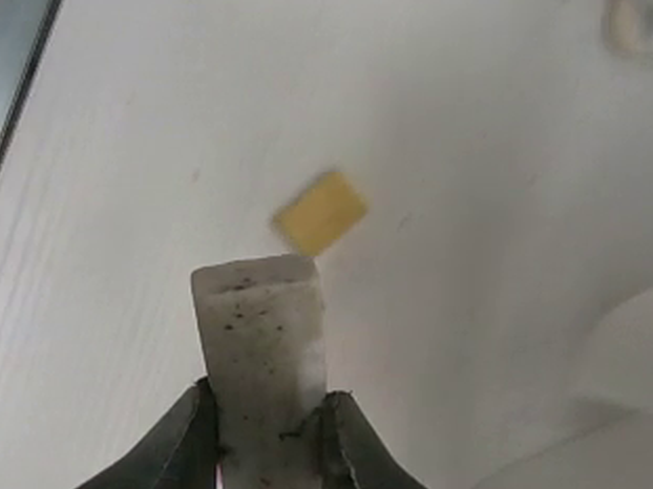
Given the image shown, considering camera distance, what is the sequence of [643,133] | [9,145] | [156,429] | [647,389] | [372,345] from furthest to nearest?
[643,133]
[372,345]
[9,145]
[647,389]
[156,429]

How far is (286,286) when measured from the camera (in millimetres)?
137

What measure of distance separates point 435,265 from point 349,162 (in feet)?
0.182

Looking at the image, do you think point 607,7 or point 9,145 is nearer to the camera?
point 9,145

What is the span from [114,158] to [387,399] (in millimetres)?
146

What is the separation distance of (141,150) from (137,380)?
9.0cm

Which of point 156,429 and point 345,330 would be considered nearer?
point 156,429

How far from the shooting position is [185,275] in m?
0.323

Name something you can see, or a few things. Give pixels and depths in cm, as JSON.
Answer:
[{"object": "small white speckled block", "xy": [259, 393], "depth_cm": 14.2}]

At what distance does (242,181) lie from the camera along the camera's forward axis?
1.080 feet

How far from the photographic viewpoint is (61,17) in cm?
31.8

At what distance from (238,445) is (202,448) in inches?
0.82

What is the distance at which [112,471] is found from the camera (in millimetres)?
100

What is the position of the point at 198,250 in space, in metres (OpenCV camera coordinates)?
(-0.051, 0.003, 0.324)

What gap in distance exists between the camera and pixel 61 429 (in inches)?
12.26

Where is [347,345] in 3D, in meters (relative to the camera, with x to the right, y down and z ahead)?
(0.008, 0.041, 0.335)

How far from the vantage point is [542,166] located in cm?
35.4

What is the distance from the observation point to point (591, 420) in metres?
0.355
